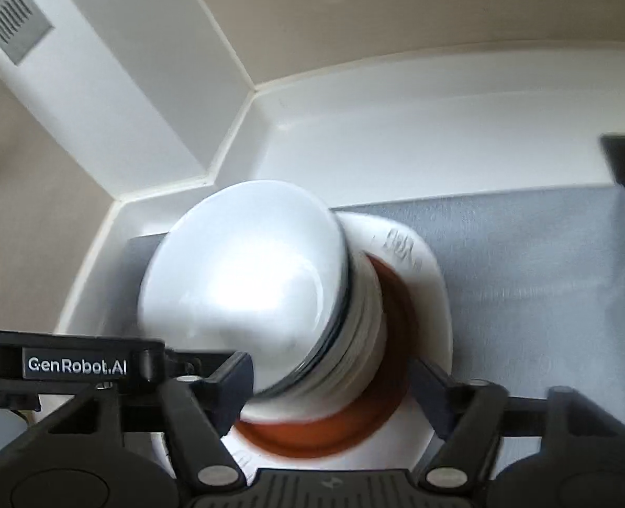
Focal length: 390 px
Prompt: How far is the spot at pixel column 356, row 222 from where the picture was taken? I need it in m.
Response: Its depth is about 0.277m.

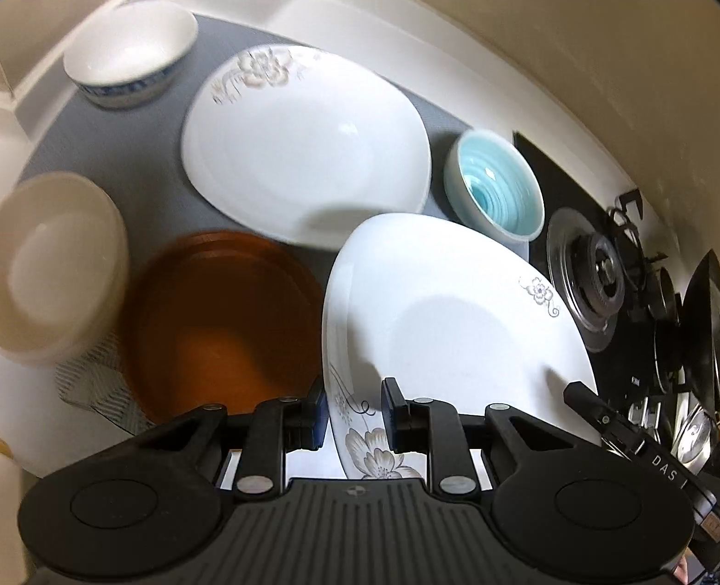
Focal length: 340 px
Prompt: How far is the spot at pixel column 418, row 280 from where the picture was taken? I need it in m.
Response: Its depth is about 0.197m.

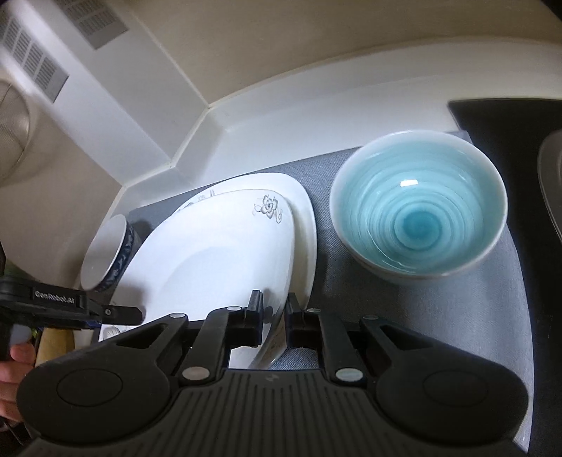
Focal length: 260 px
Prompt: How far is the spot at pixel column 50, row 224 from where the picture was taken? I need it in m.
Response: Its depth is about 0.287m.

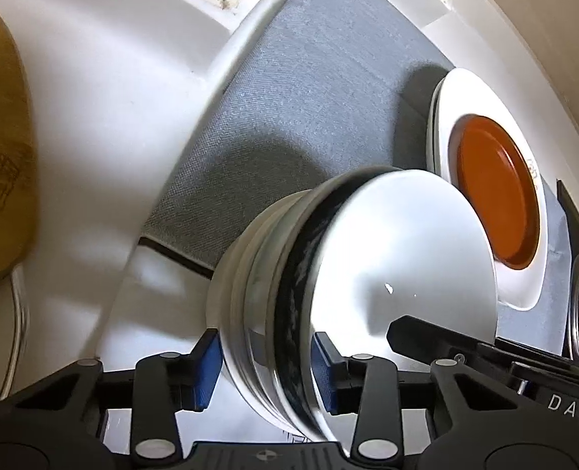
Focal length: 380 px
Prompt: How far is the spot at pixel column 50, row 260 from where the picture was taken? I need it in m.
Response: Its depth is about 0.155m.

